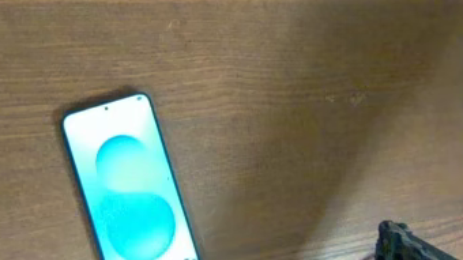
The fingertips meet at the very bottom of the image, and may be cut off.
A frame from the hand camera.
1. In which direction and by how much should the end effector translate sideways to align with the phone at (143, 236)?
(1) 2.4 cm to the right
(2) 2.4 cm to the left
2
2. Robot self-check: advance 9 cm in gripper direction; still short of the phone?
(1) No
(2) Yes
2
